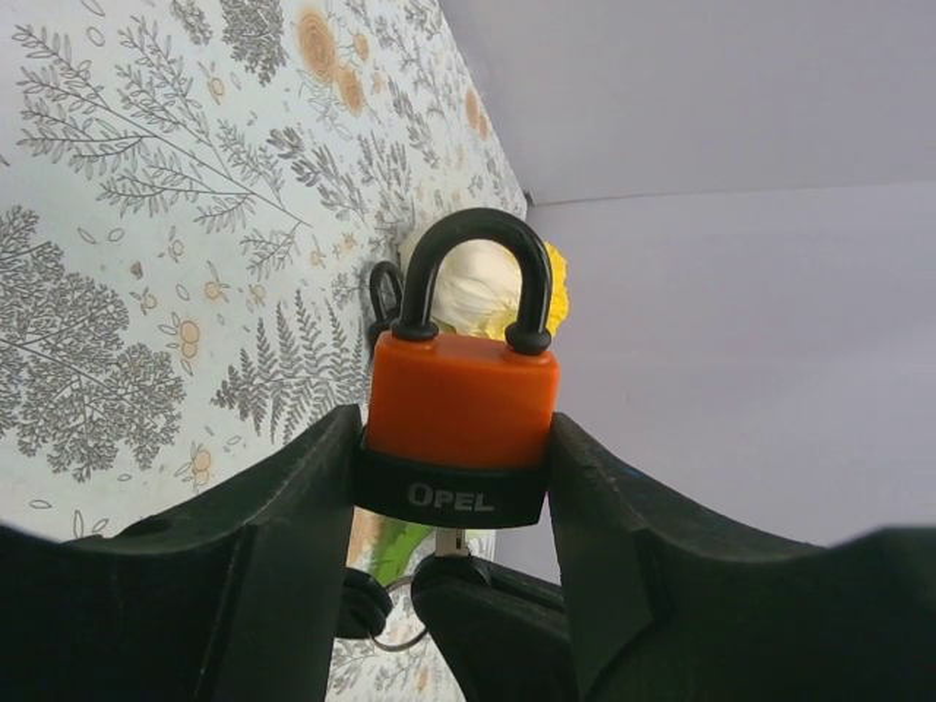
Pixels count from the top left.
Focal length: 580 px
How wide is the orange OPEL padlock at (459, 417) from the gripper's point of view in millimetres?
Somewhere near 40 mm.
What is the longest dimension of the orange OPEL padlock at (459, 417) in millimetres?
Maybe 70 mm.
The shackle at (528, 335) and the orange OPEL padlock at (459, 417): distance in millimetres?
Around 23 mm, point to point.
